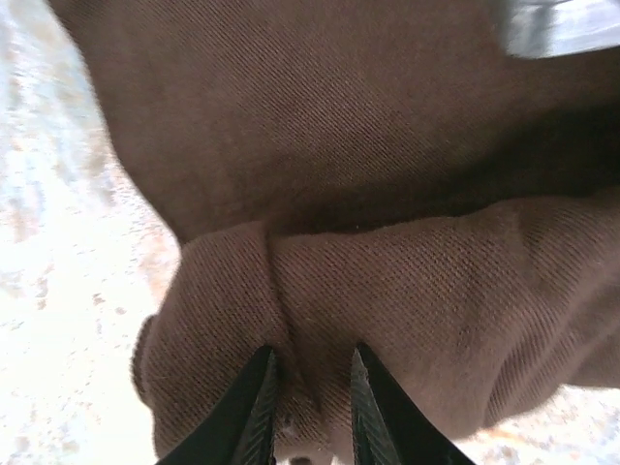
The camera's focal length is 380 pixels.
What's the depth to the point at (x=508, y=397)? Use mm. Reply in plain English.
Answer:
Roughly 106 mm from the viewpoint.
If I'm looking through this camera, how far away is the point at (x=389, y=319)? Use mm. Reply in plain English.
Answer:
Estimated at 95 mm.
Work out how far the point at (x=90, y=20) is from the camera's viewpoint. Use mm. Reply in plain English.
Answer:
137 mm.
